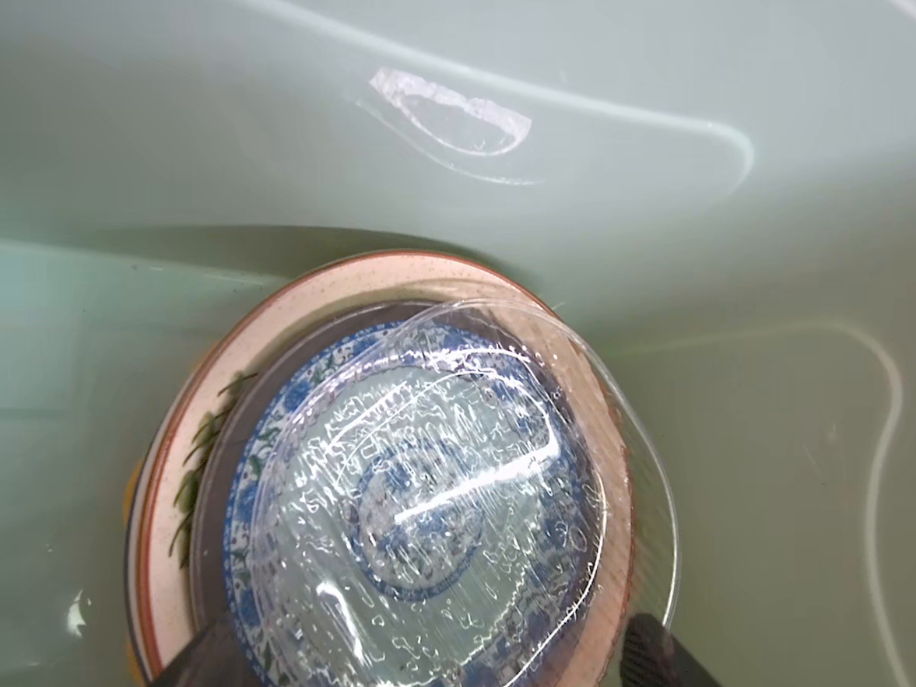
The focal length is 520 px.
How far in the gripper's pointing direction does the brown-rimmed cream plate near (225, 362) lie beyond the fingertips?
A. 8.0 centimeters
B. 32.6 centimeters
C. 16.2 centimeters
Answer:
A
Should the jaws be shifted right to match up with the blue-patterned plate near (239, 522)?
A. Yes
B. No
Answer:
B
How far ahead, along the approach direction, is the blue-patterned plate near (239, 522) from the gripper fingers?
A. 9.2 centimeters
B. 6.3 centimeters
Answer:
B
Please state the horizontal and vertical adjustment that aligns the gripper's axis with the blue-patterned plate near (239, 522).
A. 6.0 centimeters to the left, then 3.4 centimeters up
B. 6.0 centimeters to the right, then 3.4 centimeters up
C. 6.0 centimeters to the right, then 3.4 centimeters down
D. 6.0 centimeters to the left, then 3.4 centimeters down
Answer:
D
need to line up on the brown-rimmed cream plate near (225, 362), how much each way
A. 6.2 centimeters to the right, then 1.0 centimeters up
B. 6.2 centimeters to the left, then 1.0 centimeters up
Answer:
B
